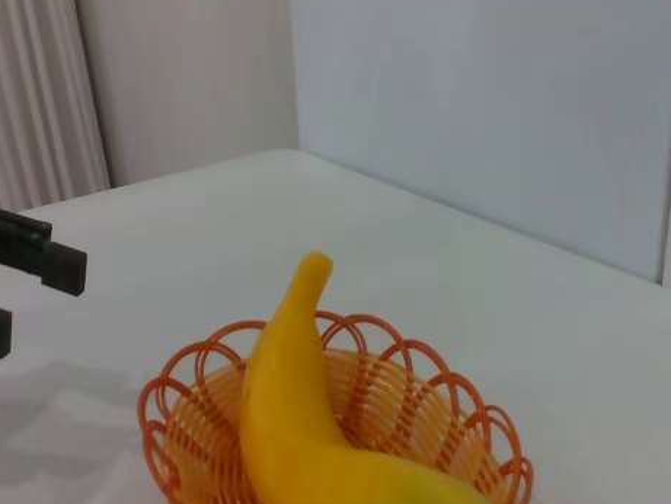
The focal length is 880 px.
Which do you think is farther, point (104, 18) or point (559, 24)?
point (104, 18)

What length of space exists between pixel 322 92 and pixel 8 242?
43.0 centimetres

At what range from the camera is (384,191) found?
68.9 cm

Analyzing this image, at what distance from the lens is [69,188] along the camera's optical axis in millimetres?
1459

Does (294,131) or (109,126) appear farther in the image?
(109,126)

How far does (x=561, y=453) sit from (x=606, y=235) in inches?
7.95

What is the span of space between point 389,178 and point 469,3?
0.564ft

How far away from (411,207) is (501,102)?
11.1cm

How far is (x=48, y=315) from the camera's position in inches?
20.57

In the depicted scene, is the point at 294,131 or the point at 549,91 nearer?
the point at 549,91

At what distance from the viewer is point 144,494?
1.175 feet

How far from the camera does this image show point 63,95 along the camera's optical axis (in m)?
1.39

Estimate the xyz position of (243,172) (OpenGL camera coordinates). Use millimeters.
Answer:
(-80, 69, -763)

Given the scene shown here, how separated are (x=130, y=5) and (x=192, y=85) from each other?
19.5cm

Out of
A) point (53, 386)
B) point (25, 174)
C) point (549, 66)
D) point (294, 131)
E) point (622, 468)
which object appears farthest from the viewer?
point (25, 174)

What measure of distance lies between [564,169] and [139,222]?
0.31 meters

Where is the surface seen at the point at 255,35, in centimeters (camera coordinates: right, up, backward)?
(-8.2, 22.0, -90.1)

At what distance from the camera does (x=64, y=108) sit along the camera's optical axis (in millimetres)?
1399

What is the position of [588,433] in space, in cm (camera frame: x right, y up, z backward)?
(10.7, -7.7, -37.7)

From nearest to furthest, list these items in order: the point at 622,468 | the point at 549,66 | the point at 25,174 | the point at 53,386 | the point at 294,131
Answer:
the point at 622,468 < the point at 53,386 < the point at 549,66 < the point at 294,131 < the point at 25,174

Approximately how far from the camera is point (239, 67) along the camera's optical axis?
0.95 m

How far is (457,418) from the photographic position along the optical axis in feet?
1.13

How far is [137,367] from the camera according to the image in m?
0.46
